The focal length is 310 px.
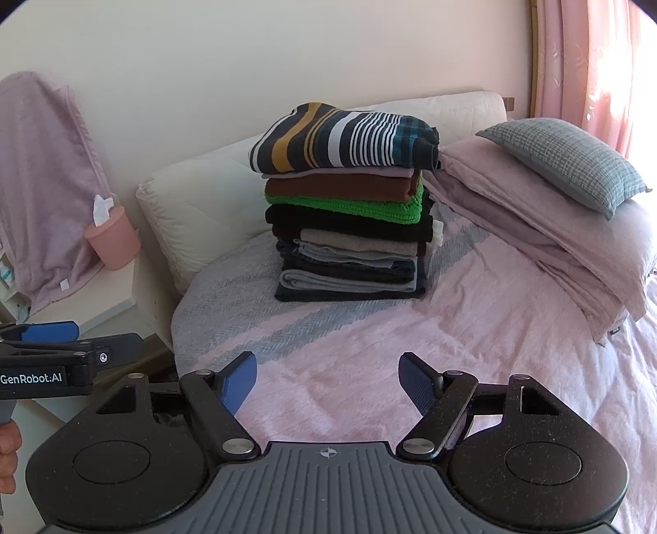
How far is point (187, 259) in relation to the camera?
2.634 feet

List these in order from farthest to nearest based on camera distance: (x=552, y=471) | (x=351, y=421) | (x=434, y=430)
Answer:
(x=351, y=421) > (x=434, y=430) > (x=552, y=471)

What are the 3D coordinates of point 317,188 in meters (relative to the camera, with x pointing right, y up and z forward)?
(-0.020, 0.161, 0.496)

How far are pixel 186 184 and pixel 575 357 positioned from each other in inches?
39.00

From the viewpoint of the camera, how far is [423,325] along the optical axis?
561 mm

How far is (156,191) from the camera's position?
0.718m

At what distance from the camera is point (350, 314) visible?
590 mm

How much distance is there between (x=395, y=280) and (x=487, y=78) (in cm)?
137.9

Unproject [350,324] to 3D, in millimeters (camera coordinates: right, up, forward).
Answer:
(40, -75, 573)

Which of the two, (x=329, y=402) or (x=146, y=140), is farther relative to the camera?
(x=146, y=140)

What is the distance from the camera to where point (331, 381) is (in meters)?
0.493

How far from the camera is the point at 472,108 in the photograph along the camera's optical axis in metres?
1.016

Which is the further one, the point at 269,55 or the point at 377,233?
the point at 269,55

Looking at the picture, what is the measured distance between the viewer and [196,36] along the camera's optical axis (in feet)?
1.949

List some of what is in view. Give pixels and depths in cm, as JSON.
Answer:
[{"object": "striped top garment", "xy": [341, 139], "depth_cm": 43.1}]

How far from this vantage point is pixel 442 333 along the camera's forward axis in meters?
0.543

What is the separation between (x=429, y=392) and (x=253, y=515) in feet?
0.234

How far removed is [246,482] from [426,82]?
54.84 inches
